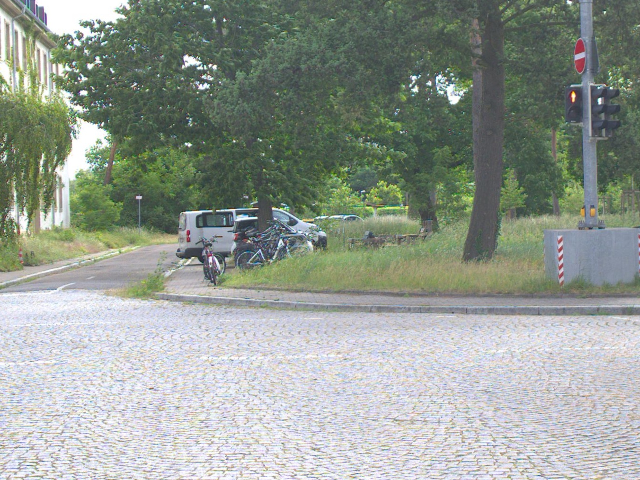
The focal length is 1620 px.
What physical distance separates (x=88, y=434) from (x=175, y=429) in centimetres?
65

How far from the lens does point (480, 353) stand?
17.3 meters

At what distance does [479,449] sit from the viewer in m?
10.3

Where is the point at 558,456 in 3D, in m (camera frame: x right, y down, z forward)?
(1.48, 1.34, 10.12)

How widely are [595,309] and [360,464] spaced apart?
1518cm

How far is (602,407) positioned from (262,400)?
2.75m

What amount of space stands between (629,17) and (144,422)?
2547cm

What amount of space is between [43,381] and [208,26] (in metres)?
30.8

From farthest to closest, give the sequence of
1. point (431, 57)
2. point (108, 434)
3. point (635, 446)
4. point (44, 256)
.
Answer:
point (44, 256) → point (431, 57) → point (108, 434) → point (635, 446)

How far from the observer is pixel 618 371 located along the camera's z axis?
1508 centimetres

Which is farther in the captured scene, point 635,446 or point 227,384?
point 227,384

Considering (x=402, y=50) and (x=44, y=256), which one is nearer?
(x=402, y=50)

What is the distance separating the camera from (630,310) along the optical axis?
2422 cm

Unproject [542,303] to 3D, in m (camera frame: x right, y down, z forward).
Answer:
(3.51, 1.00, 25.60)

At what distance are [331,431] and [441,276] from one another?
18.1 m

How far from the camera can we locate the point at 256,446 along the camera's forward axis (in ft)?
35.1

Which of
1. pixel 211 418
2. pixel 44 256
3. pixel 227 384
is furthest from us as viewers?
pixel 44 256

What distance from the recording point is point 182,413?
12.5 m

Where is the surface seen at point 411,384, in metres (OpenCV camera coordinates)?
(0.81, 1.27, 14.35)

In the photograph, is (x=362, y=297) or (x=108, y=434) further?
(x=362, y=297)

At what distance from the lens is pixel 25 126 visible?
56555 mm

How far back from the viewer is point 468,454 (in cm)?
1025

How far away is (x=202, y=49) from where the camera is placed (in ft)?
146
